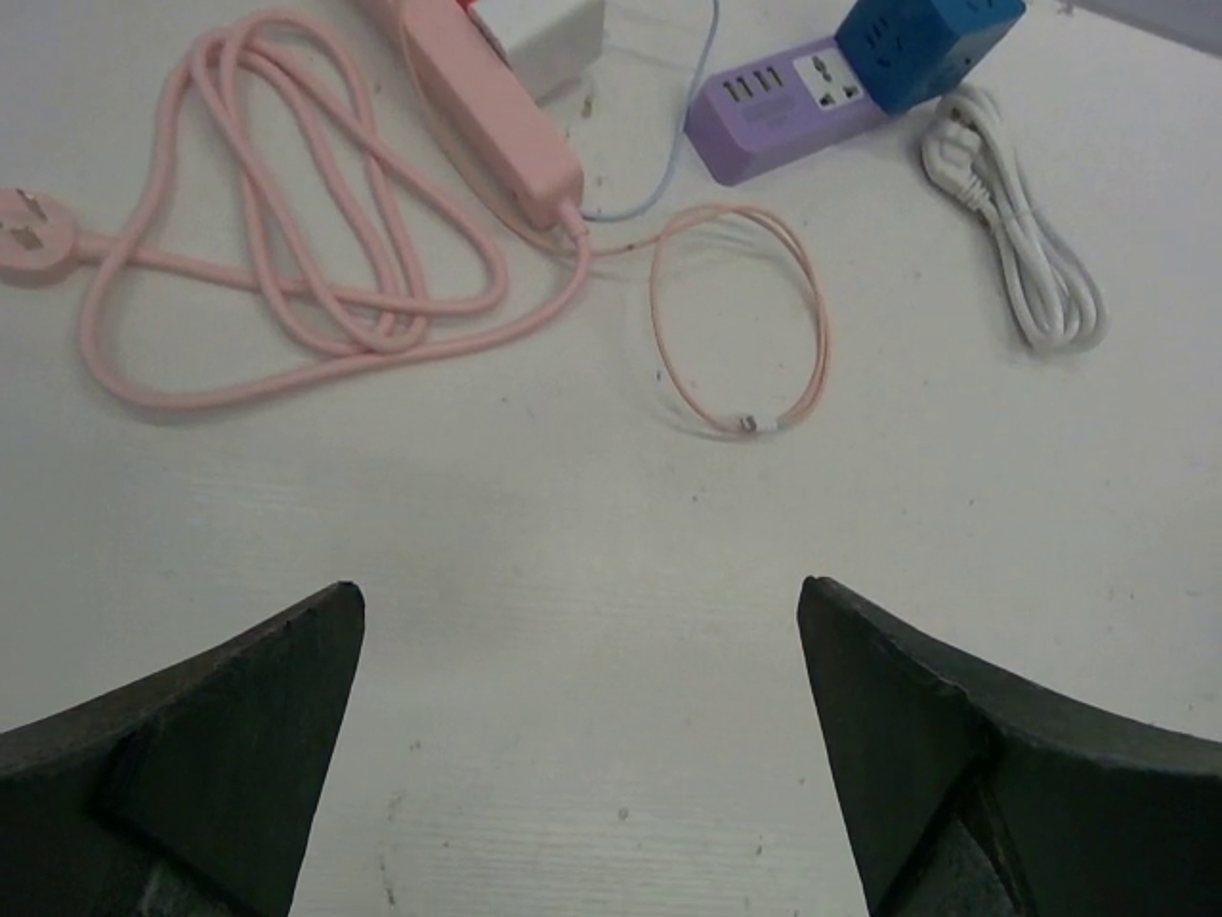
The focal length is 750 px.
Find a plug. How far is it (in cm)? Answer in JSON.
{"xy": [41, 256], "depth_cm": 29.4}
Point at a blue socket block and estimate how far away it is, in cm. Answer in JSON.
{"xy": [909, 48], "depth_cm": 38.6}
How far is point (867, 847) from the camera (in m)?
0.11
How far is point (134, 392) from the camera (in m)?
0.29
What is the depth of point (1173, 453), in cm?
45.8
